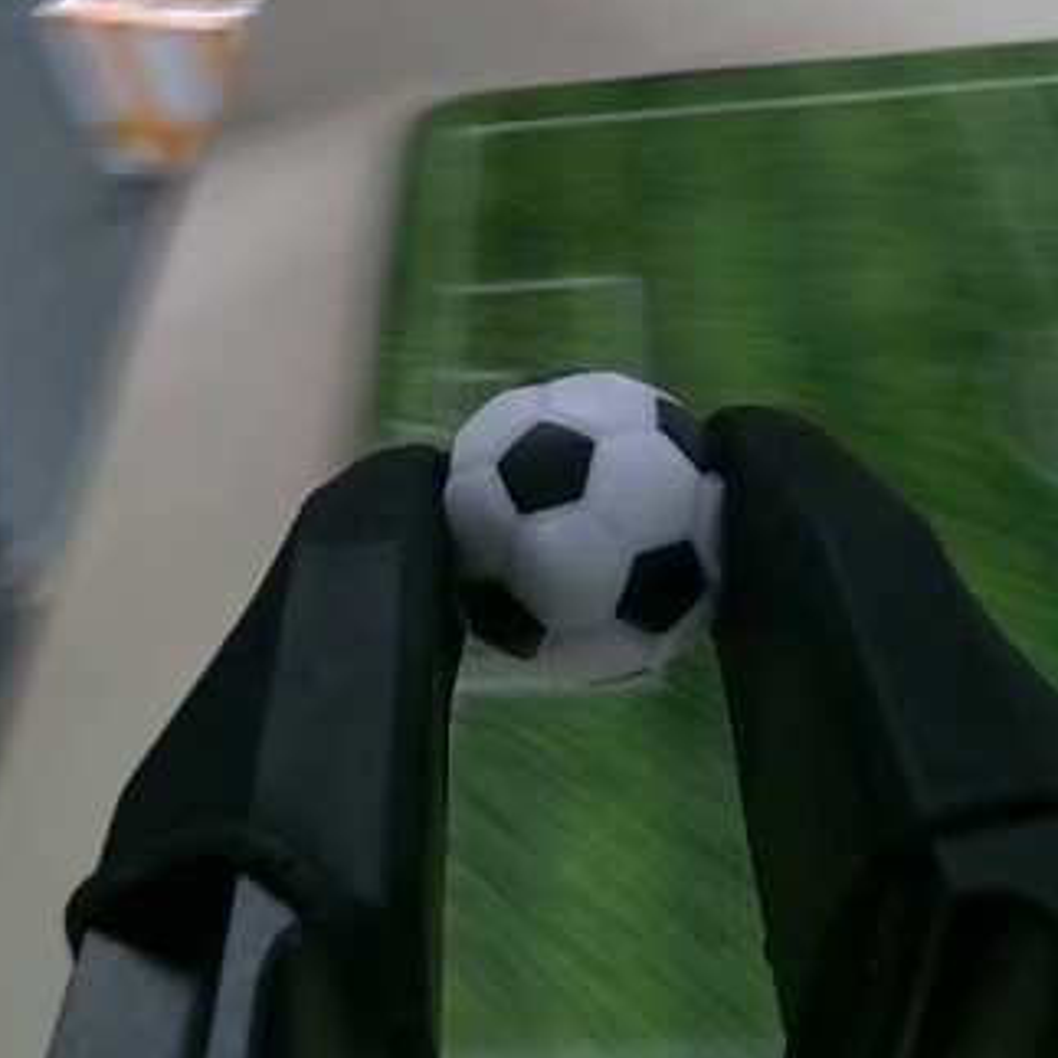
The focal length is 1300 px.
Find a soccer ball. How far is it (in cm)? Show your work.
Location: (584, 522)
Opposite edges: (583, 375), (583, 686)
Size in pixels = 686 - 375 = 311 px
True size ~ 2.2 cm
Depth = focal length * true size / size in pixels = 1300 * 2.2 / 311 = 9.2 cm
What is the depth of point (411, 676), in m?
0.067
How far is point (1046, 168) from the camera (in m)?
0.225
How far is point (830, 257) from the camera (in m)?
0.219
